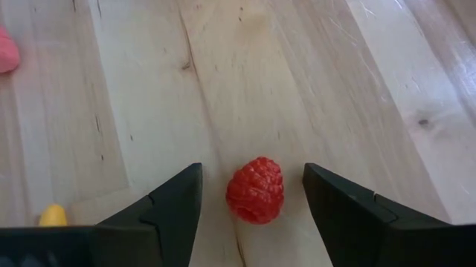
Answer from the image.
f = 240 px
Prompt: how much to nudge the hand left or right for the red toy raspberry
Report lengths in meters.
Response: Left by 0.003 m

